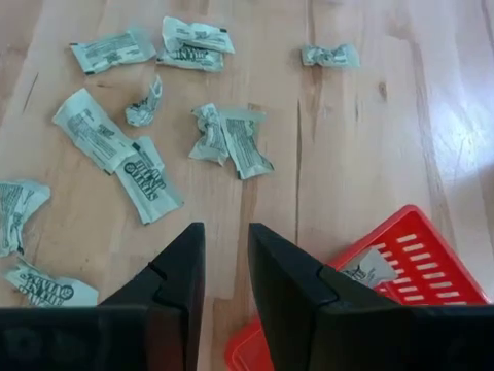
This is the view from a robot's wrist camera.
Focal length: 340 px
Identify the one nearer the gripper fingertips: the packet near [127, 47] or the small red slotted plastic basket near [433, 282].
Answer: The small red slotted plastic basket is the nearer one.
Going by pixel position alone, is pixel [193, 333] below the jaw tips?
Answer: Yes.
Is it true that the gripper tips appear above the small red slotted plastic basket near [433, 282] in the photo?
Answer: Yes.
